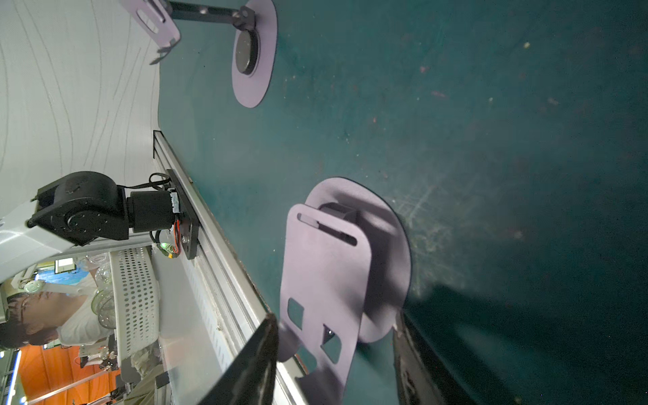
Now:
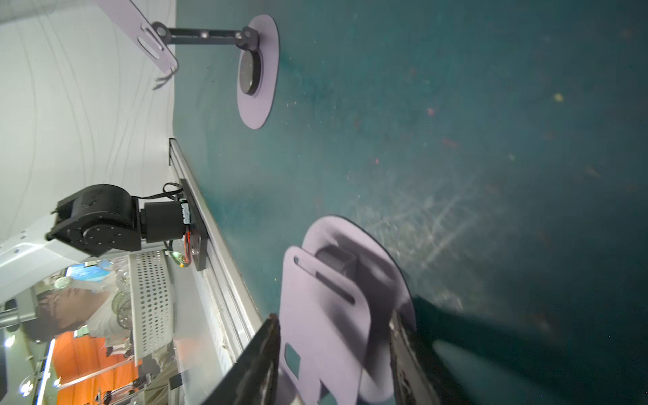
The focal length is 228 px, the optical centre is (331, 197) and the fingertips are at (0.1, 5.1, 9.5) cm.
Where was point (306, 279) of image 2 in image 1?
[309, 232]
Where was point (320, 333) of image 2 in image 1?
[322, 281]
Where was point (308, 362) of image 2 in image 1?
[311, 310]
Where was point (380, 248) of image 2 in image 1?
[378, 198]
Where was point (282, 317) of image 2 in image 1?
[285, 274]
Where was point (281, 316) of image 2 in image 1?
[284, 274]
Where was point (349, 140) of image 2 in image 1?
[348, 105]
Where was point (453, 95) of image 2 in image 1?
[442, 52]
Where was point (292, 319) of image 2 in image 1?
[295, 275]
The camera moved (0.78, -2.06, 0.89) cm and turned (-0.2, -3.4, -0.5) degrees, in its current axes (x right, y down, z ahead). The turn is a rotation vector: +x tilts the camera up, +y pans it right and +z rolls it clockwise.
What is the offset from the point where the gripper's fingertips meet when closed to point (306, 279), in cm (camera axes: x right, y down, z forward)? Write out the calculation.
Same point in image 1: (309, 232)
Lens distortion: small
With the camera's turn undone = (309, 232) rotated by (0.2, 3.4, 0.5) degrees = (322, 231)
Shift in y = 231 - 279 = -48 px
Pixels from centre = 231 - 197 = 34 px
Depth = (focal length · move down - pixels from centre · move ahead) / shift = (228 · (-2.06) - 34 · 0.89) / (-48) = (-469.68 - 30.26) / (-48) = -499.94 / (-48) = 10.4 cm
Right of the camera ≈ -1.1 cm
Down from the camera ≈ 3.5 cm
From the fingertips = (right, down, depth) - fingertips = (-1.1, 3.5, 10.4) - (0.1, 5.1, 9.5) = (-1.2, -1.6, 0.9) cm
Between the fingers? maybe
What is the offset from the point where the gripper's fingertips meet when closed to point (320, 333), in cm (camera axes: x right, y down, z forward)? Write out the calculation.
Same point in image 1: (322, 281)
Lens distortion: small
With the camera's turn undone = (322, 281) rotated by (0.2, 3.4, 0.5) degrees = (335, 280)
Shift in y = 280 - 333 = -53 px
Pixels from centre = 280 - 197 = 83 px
Depth = (focal length · move down - pixels from centre · move ahead) / shift = (228 · (-2.06) - 83 · 0.89) / (-53) = (-469.68 - 73.87) / (-53) = -543.55 / (-53) = 10.3 cm
Right of the camera ≈ -0.5 cm
Down from the camera ≈ 5.8 cm
From the fingertips = (right, down, depth) - fingertips = (-0.5, 5.8, 10.3) - (0.1, 5.1, 9.5) = (-0.6, 0.7, 0.8) cm
Between the fingers? yes
